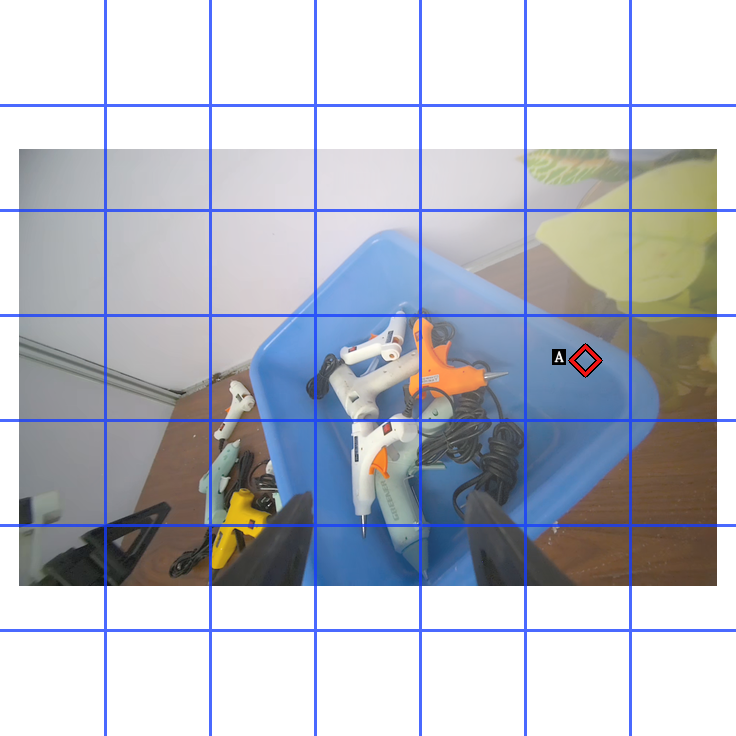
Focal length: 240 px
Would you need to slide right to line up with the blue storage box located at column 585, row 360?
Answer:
Yes
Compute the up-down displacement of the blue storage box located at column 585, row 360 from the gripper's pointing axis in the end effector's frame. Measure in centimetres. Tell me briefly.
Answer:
Moving 0.8 centimeters up aligns it.
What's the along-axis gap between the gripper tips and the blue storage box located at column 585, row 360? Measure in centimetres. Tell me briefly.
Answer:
11.0 centimeters more.
